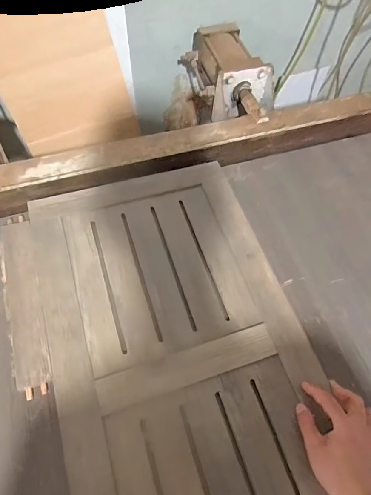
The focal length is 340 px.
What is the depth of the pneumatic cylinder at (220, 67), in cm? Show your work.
Endpoints: (225, 24), (225, 120)
Physical size ≈ 25.3 cm
Size in pixels = 120 - 24 = 96 px
Distance = focal length × physical size / size in pixels = 340 × 25.3 / 96 = 89.6 cm
